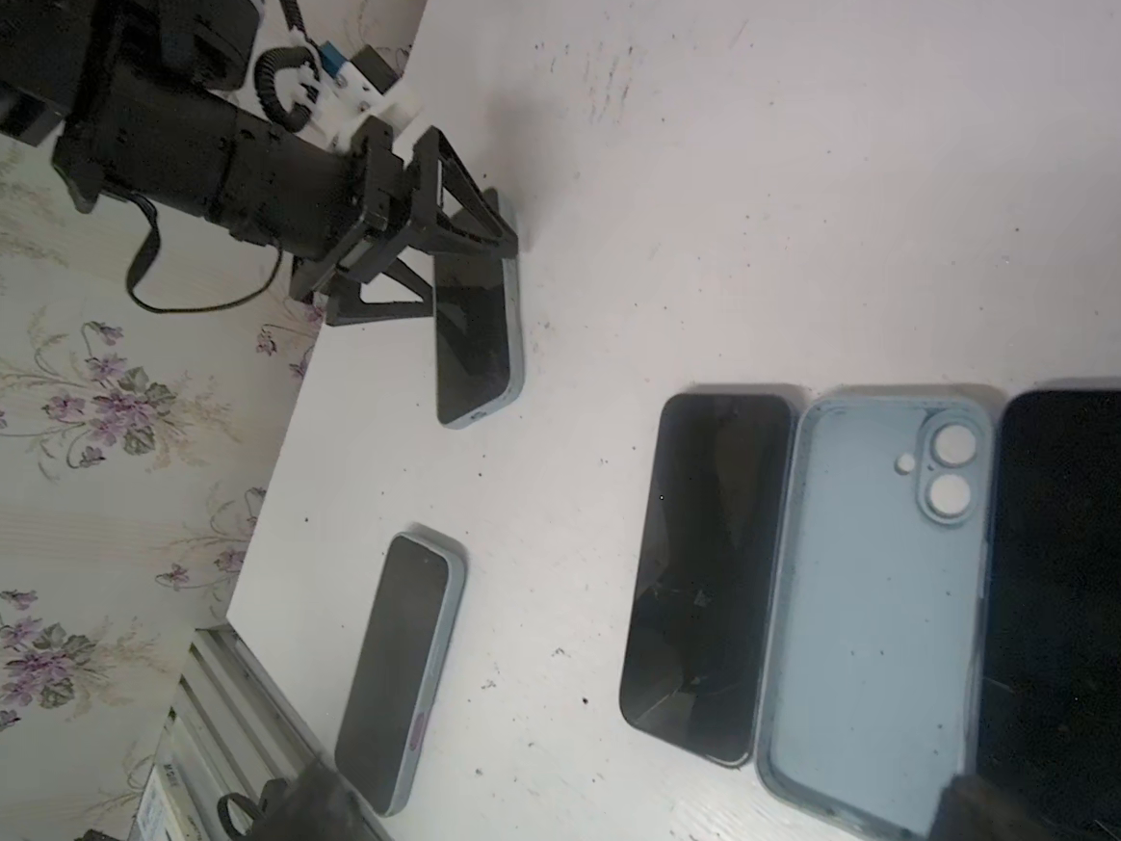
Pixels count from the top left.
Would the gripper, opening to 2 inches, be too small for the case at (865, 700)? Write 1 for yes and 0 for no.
1

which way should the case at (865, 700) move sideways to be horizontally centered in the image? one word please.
Left

